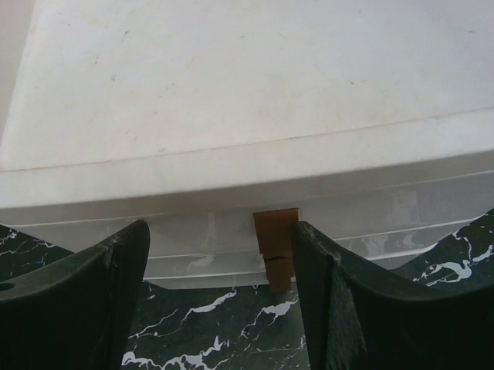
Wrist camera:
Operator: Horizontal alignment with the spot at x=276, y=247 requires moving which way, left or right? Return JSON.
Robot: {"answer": "right"}
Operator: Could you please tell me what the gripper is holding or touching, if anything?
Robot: The gripper doesn't appear to be holding anything, though its right finger is right beside a small brown piece on the white furniture.
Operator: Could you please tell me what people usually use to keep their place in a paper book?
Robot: A bookmark
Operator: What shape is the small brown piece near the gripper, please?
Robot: Roughly rectangular
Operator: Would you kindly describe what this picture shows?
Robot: Two dark gripper fingers are in front of a white piece of furniture with a small brown piece on its front, above a dark green marbled surface with white veins.
